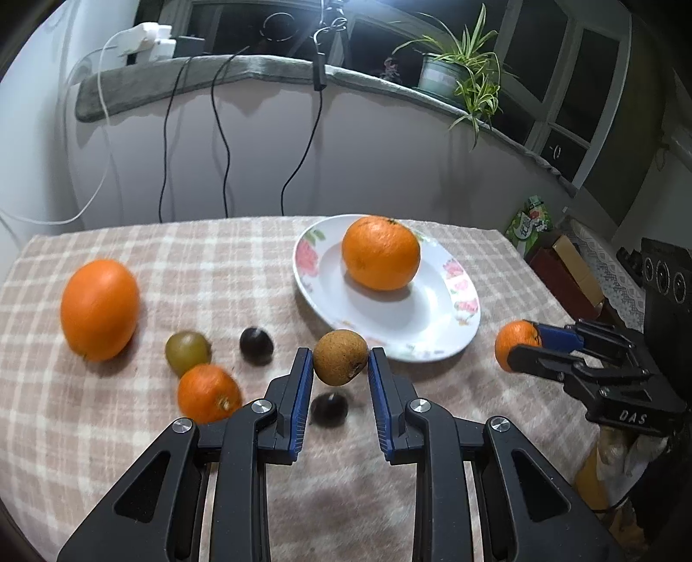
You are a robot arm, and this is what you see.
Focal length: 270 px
Is it the case that pixel (239, 314) lies farther from the camera than pixel (395, 148)? Answer in JSON.
Answer:
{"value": false}
What's the additional depth of pixel (265, 148) compared with pixel (196, 348) (centimetres)? Answer in JSON.
Answer:
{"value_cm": 25.5}
How much distance separates the camera from pixel (273, 78) (centimetres)? Answer in JSON.
Answer:
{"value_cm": 30.7}
Q: distance between pixel (265, 148) and pixel (395, 148) (centimetres)? Answer in JSON.
Answer:
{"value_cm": 25.6}
Answer this for the image: pixel (165, 165) closer to the camera than pixel (450, 375)? Answer in JSON.
Answer:
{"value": false}
Tell me how far it is between pixel (239, 314) and pixel (165, 165). Answer in centimetres. Answer in JSON.
Answer:
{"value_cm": 33.6}
